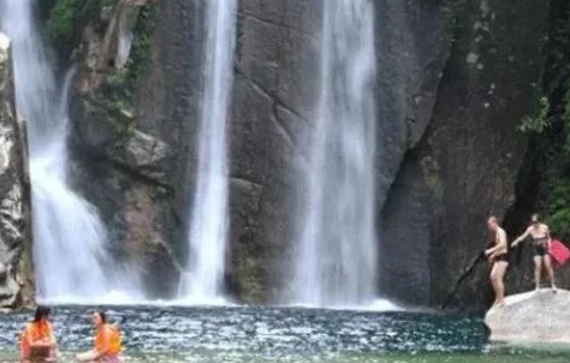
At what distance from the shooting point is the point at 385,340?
19.7 m

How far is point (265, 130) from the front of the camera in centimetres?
3168

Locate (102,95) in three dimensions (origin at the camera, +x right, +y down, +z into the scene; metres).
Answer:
(-4.28, -2.04, 32.15)

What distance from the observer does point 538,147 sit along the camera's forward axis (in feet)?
105

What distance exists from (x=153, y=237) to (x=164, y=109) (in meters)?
2.99

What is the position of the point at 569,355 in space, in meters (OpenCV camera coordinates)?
(3.75, 2.30, 17.73)

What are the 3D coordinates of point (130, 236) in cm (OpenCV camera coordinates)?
(-355, 125, 3156)

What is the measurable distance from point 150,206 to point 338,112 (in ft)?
16.1

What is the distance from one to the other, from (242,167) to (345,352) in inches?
573

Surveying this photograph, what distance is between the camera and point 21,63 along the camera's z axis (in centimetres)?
3276

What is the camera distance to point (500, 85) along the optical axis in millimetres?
31794

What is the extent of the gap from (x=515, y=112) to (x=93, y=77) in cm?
1009

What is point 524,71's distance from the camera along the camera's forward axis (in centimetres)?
3183

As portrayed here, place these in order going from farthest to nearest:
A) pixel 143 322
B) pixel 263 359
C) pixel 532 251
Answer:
pixel 532 251 > pixel 143 322 > pixel 263 359

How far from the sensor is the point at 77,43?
33.4 meters

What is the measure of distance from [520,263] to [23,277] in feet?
37.4

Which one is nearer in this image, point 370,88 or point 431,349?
point 431,349

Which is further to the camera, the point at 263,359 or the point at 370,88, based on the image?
the point at 370,88

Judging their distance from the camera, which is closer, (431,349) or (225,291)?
(431,349)

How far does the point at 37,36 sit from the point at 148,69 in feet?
10.5

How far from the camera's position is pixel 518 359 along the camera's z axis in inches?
658

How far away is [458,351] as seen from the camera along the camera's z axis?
58.4ft

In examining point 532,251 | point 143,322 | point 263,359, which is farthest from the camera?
point 532,251
